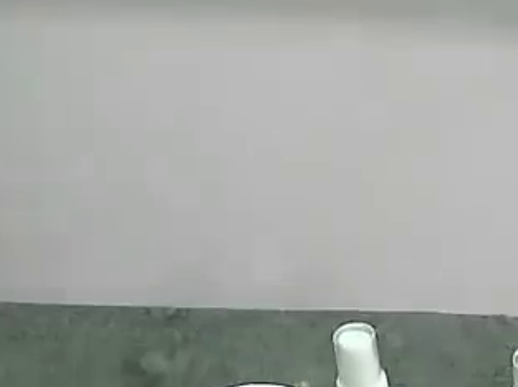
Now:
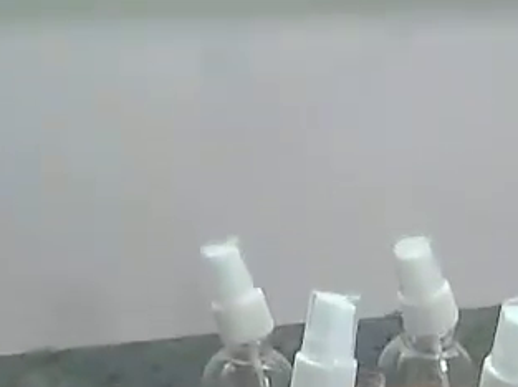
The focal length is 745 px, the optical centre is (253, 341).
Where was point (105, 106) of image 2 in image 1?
[256, 109]
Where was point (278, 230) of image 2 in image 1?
[404, 234]
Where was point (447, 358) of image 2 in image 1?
out of view
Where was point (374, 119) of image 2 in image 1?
out of view
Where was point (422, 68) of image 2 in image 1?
out of view
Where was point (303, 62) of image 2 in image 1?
[464, 85]
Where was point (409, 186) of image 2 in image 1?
out of view
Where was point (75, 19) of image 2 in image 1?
[242, 28]
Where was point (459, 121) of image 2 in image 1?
out of view
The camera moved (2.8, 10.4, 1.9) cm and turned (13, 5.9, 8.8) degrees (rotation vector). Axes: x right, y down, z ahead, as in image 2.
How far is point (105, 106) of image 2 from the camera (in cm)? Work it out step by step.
In image 1: (256, 109)
Lens distortion: small
With the camera's turn undone = (256, 109) rotated by (-13, -5.9, -8.8) degrees = (159, 292)
Shift in y = 292 - 106 = 186 px
Pixels from centre = 292 - 341 = -49 px
Depth = (focal length × move down - pixels from centre × move ahead) / shift = (745 × 10.4 - (-49) × 1.9) / 186 = (7748 - (-93.1)) / 186 = 7841.1 / 186 = 42.2 cm
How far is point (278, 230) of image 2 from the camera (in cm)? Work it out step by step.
In image 1: (404, 234)
Lens distortion: small
With the camera's turn undone = (404, 234) rotated by (-13, -5.9, -8.8) degrees = (320, 388)
Shift in y = 388 - 230 = 158 px
Pixels from centre = 388 - 341 = 47 px
Depth = (focal length × move down - pixels from centre × move ahead) / shift = (745 × 10.4 - 47 × 1.9) / 158 = (7748 - 89.3) / 158 = 7658.7 / 158 = 48.5 cm
